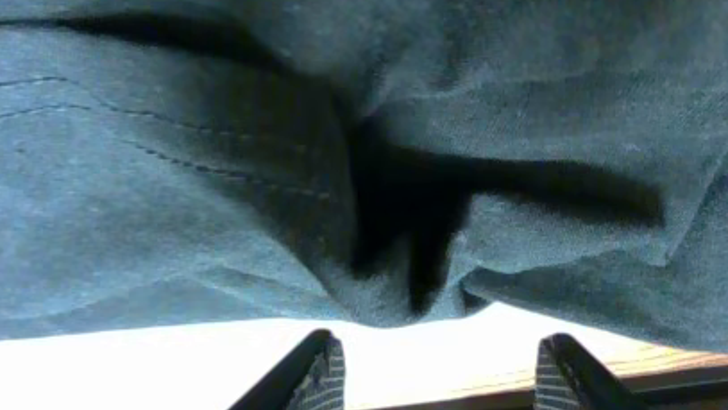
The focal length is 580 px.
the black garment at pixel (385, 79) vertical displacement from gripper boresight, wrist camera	Up 4 cm
